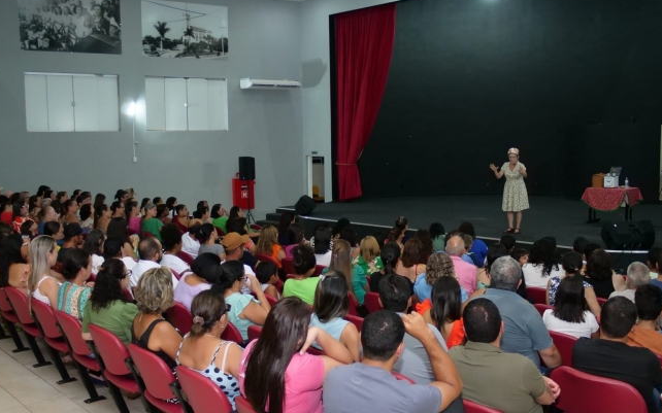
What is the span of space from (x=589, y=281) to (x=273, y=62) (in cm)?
1002

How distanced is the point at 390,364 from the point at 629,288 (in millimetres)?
2704

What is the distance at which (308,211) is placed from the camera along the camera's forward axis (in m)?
12.0

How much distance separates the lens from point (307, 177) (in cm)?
1415

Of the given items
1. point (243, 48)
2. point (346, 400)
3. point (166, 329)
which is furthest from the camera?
point (243, 48)

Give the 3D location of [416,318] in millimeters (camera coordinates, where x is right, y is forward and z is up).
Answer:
(331, 2535, -438)

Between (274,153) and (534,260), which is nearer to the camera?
(534,260)

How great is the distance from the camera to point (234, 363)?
118 inches

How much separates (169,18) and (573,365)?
11.0 metres

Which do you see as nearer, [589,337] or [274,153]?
[589,337]

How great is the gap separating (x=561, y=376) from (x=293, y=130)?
1139cm

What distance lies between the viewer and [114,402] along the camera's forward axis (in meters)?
4.07

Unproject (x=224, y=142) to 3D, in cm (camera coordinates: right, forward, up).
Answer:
(-218, 1316, 131)

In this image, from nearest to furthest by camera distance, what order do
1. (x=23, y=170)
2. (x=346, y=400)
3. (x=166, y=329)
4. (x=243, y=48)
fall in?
(x=346, y=400)
(x=166, y=329)
(x=23, y=170)
(x=243, y=48)

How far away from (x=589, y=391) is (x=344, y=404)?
4.12 feet

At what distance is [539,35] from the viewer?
13.8m

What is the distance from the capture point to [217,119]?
13133 mm

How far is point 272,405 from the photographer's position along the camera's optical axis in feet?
8.28

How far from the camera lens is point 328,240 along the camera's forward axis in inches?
235

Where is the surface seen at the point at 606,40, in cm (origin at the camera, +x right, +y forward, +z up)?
(558, 1323, 336)

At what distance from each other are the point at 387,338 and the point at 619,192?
25.5ft

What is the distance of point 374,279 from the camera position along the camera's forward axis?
516 centimetres
